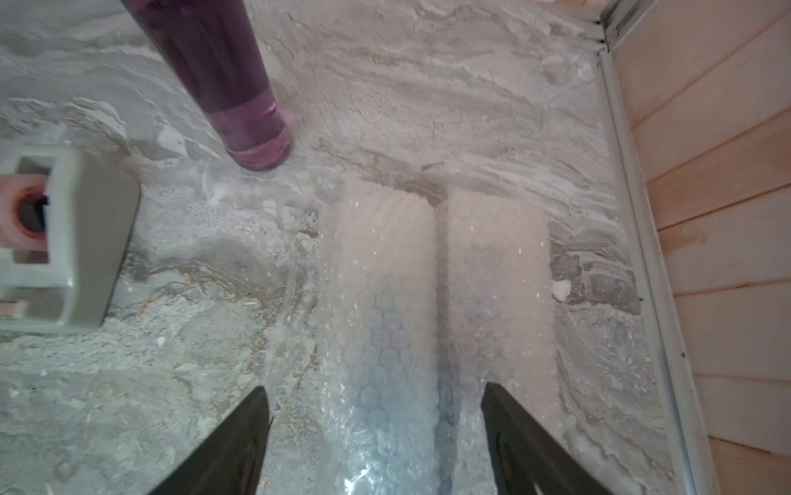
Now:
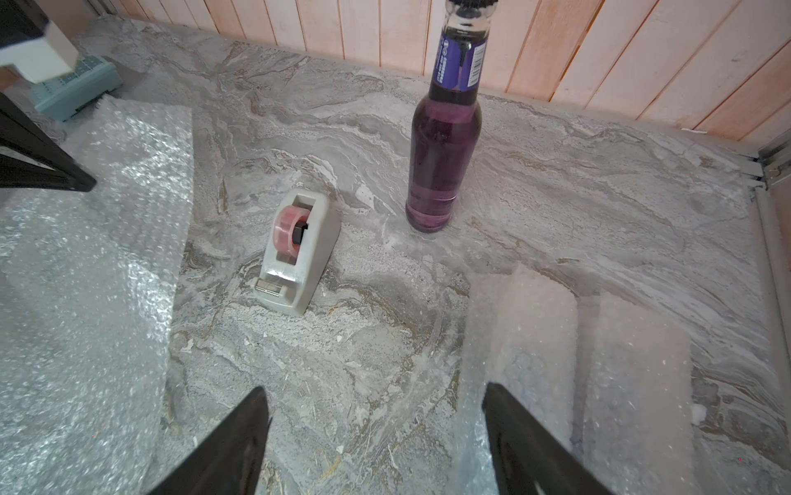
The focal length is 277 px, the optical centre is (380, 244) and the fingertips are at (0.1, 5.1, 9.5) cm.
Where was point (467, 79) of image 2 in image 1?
out of view
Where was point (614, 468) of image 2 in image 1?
[477, 388]
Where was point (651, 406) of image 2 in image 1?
[510, 305]
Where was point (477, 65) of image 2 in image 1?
out of view
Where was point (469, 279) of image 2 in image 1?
[323, 216]
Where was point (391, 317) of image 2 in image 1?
[231, 291]
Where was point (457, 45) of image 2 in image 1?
out of view
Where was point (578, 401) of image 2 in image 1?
[440, 324]
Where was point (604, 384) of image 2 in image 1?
[460, 297]
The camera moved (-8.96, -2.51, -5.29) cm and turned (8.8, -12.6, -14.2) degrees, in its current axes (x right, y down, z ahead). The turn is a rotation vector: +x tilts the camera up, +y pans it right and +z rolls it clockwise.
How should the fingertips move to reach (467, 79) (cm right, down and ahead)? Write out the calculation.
Same point in image 1: out of view, so can't triangulate
Estimated depth: about 16.9 cm
Right of the camera: about 5.4 cm
Down from the camera: about -9.4 cm
From the fingertips = (right, down, depth) - fingertips = (5.4, -9.4, 16.9) - (0.1, 5.1, 9.5) = (5.3, -14.5, 7.4) cm
Would the fingertips close on that exact spot? no
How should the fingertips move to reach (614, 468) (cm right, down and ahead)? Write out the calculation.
Same point in image 1: (477, 388)
Lens distortion: small
Without the rotation = (477, 388) rotated by (-8.8, 12.6, 14.2) degrees = (513, 499)
Shift in x = 513 - 614 = -101 px
Pixels from centre = 513 - 380 = 133 px
Depth = (focal length * move right - pixels from centre * move ahead) / shift = (277 * (-8.96) - 133 * (-5.29)) / (-101) = (-2481.92 - (-703.57)) / (-101) = -1778.35 / (-101) = 17.6 cm
Right of the camera: about 14.9 cm
Down from the camera: about 13.3 cm
From the fingertips = (right, down, depth) - fingertips = (14.9, 13.3, 17.6) - (0.1, 5.1, 9.5) = (14.8, 8.2, 8.1) cm
Would the fingertips close on that exact spot? no
